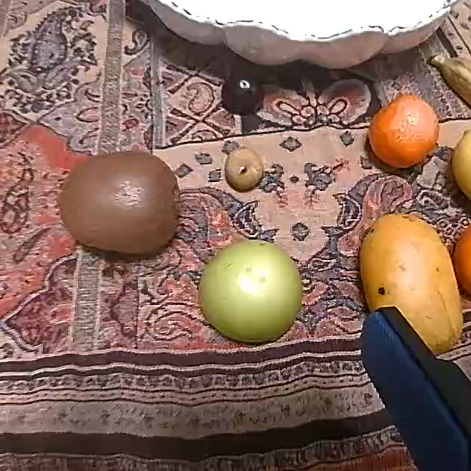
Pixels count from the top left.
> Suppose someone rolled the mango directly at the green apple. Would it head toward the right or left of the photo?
left
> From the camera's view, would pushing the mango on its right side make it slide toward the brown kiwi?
yes
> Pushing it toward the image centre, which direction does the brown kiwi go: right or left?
right
